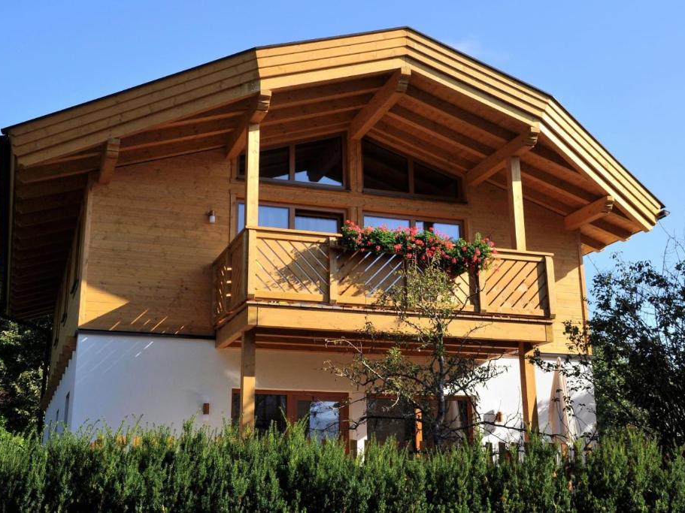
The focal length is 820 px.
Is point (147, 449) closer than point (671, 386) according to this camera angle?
Yes

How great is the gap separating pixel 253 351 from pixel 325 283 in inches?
47.5

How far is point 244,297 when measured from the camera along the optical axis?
9.68 m

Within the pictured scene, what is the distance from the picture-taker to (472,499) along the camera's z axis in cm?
708

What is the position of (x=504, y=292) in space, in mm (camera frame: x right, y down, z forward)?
(2157, 479, 10960)

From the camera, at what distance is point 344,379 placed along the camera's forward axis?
11.8m

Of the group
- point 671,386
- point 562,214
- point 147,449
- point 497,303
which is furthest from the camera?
point 562,214

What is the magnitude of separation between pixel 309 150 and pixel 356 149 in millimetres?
749

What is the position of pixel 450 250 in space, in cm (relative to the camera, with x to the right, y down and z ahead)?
(138, -8, 1052)

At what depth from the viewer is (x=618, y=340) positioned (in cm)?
926

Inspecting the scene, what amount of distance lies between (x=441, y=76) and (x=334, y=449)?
6.17m

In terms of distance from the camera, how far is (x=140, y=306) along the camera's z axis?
11.1 metres

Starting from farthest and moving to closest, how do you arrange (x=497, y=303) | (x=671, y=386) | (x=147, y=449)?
(x=497, y=303) → (x=671, y=386) → (x=147, y=449)

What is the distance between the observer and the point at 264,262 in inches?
393

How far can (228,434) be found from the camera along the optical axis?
734cm

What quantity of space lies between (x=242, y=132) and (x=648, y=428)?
6.42 metres

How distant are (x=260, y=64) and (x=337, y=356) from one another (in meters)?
4.21

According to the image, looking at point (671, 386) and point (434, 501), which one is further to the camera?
point (671, 386)

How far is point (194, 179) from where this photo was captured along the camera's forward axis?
1194 centimetres

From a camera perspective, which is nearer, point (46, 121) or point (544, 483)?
point (544, 483)

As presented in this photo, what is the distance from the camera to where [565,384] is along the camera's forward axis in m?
11.9

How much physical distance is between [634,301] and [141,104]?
20.9ft

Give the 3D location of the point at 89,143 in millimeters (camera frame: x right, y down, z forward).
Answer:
(-3159, -1410, 10229)
